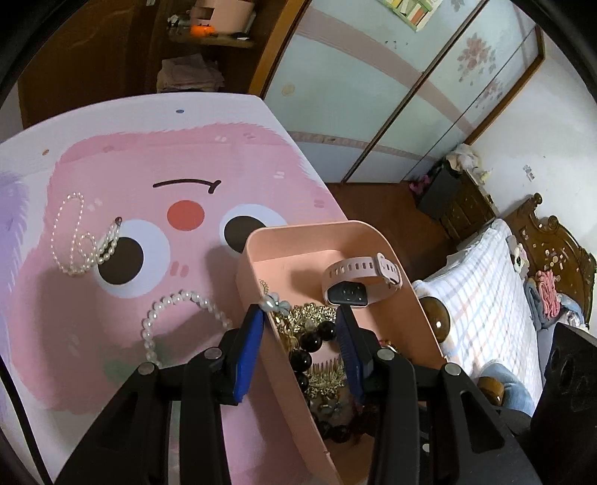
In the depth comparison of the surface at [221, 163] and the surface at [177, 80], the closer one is the surface at [221, 163].
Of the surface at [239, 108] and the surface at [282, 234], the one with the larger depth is the surface at [239, 108].
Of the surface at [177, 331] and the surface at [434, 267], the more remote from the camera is the surface at [434, 267].
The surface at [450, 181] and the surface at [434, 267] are 78.5 centimetres apart.
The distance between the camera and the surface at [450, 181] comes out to 158.9 centimetres.
